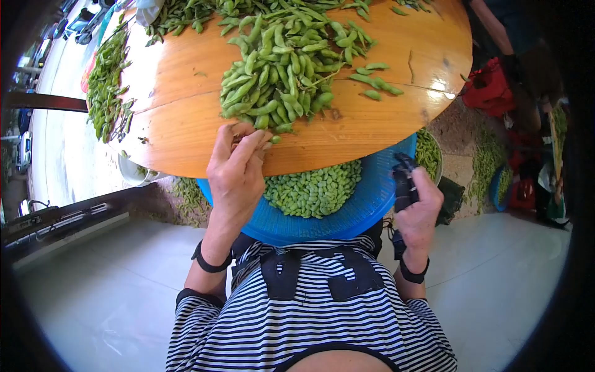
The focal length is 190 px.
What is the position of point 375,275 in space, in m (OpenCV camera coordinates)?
(0.126, 0.144, 0.225)

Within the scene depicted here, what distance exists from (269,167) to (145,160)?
0.24m

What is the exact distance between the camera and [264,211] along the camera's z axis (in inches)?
14.85

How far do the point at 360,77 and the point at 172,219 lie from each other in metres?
1.26

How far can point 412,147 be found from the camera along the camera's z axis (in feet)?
0.97

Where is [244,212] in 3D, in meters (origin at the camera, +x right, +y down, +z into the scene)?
(-0.052, 0.044, 0.221)

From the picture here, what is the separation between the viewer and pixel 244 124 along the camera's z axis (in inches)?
8.79

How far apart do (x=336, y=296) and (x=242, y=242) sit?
0.26 meters

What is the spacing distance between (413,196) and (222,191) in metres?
0.24

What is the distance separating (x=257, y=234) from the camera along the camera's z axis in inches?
12.78

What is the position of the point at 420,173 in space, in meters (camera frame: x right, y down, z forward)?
(0.174, -0.003, 0.206)

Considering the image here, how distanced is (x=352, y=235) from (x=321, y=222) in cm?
7.6

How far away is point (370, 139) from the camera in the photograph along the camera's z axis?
0.817ft

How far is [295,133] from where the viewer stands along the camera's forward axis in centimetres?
25.7

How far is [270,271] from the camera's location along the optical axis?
23.8 centimetres

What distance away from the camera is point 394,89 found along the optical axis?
0.23m

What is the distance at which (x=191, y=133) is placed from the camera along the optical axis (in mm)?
265

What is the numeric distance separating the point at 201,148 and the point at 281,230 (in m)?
0.20
